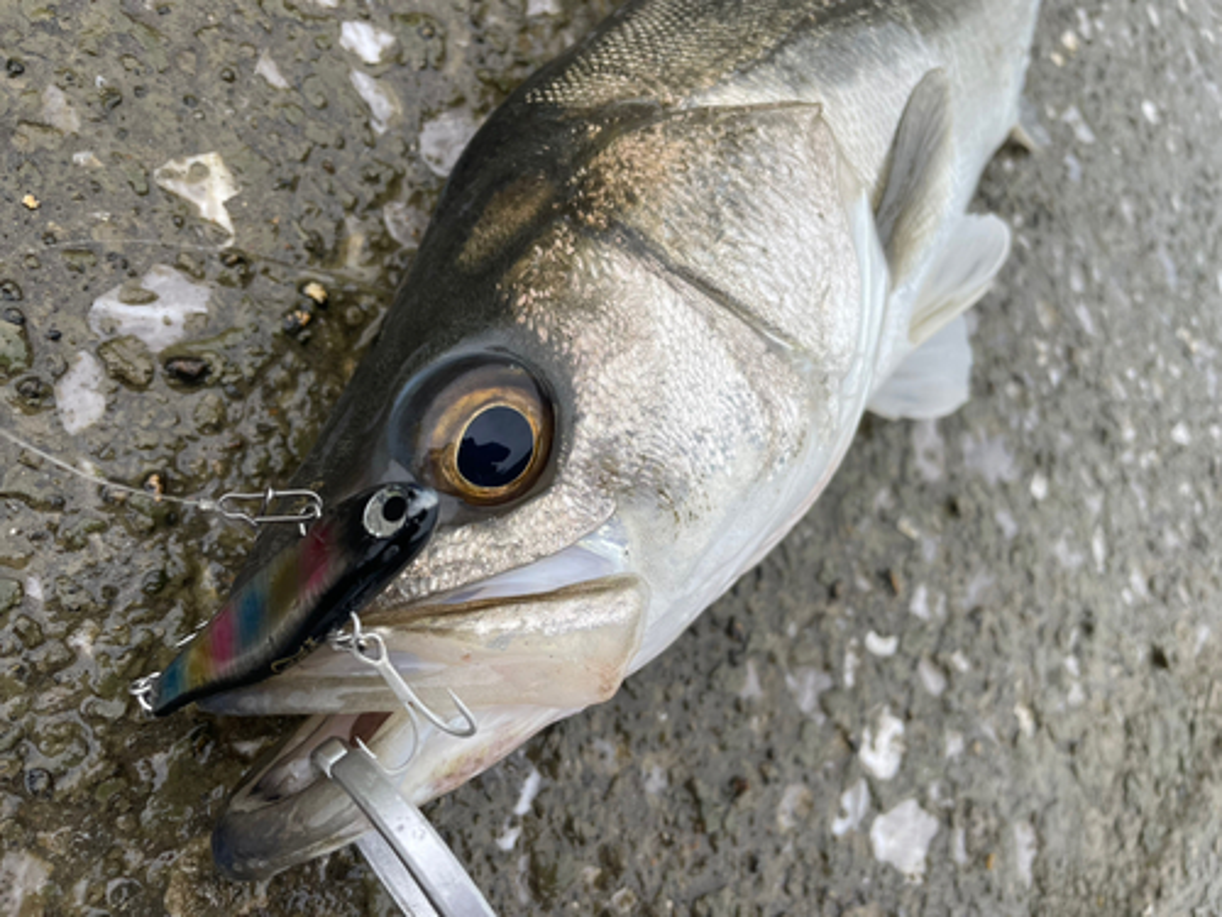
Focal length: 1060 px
[INFO] the fishing lure located at (x=299, y=595) span (millimeters): 66
[INFO] the fishing lure located at (x=299, y=595) breadth (millimeters): 17
